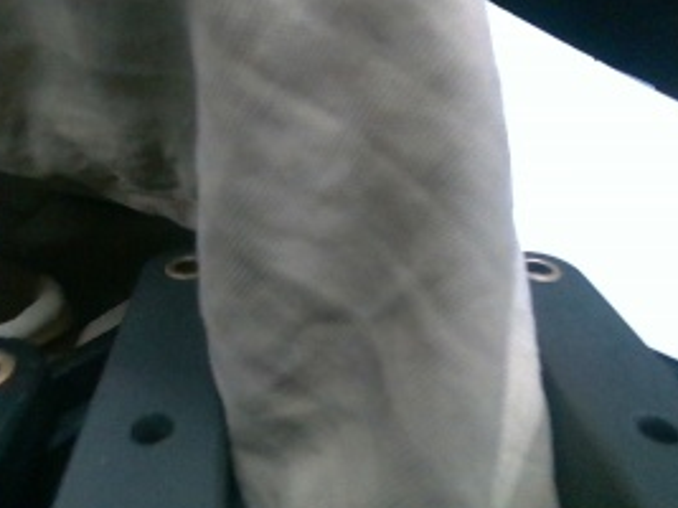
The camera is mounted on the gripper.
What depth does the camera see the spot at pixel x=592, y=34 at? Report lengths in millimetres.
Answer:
462 mm
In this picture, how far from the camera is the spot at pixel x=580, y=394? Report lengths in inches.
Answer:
2.5 in
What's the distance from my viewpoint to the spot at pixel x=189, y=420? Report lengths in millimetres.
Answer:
60 mm
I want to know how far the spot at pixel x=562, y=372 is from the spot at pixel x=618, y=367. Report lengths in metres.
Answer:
0.007 m
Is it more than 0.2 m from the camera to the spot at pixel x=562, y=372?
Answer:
No
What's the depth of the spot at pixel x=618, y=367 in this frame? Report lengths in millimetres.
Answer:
68 mm
